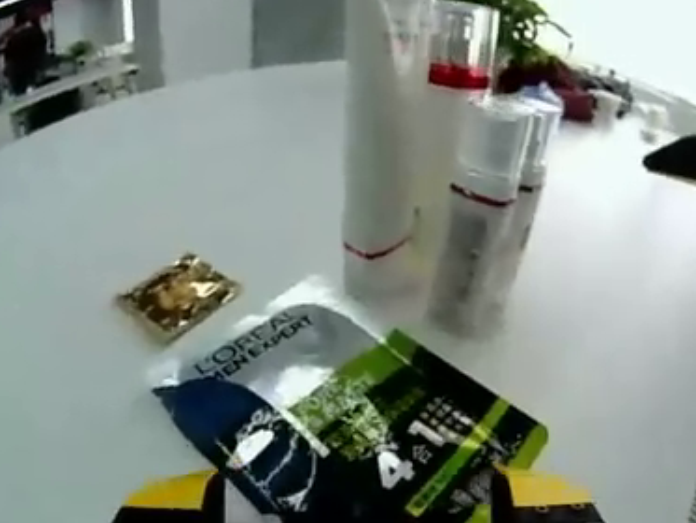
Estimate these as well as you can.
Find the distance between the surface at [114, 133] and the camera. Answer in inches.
Around 21.6 in.
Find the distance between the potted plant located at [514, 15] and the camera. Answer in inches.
Around 28.7 in.
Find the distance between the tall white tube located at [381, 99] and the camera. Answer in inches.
Around 6.3 in.
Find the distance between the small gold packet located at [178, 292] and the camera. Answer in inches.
Around 8.9 in.
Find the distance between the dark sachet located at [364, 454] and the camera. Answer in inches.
Around 5.7 in.
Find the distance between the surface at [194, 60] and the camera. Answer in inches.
Around 89.2 in.
